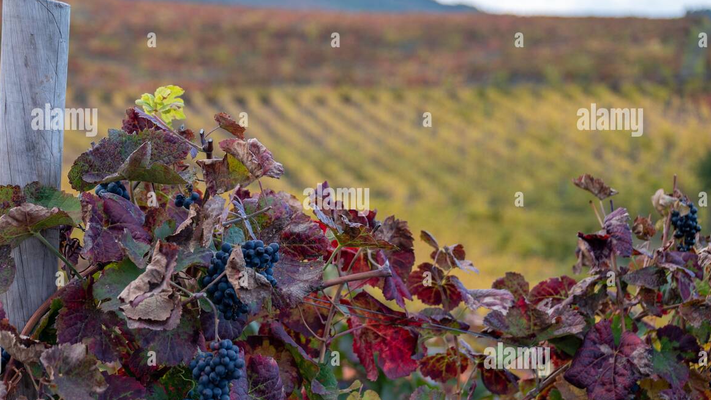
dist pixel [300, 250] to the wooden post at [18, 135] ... 0.38 meters.
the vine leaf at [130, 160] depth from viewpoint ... 1.19 meters.
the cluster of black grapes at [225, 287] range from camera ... 1.16 meters.
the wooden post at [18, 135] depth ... 1.27 meters.
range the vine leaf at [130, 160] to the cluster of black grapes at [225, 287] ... 0.19 meters.
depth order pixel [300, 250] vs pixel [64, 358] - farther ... Pixel [300, 250].
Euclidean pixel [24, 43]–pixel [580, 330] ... 0.81 meters.
